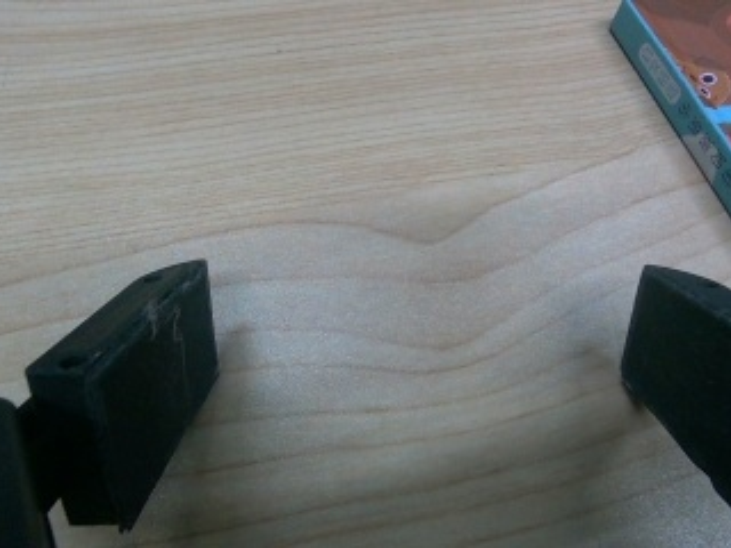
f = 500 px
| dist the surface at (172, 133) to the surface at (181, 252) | 37 millimeters |
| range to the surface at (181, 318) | 81 millimeters |
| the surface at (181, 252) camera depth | 114 millimeters |
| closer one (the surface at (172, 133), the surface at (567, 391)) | the surface at (567, 391) |
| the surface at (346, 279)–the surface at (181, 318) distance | 39 millimeters |
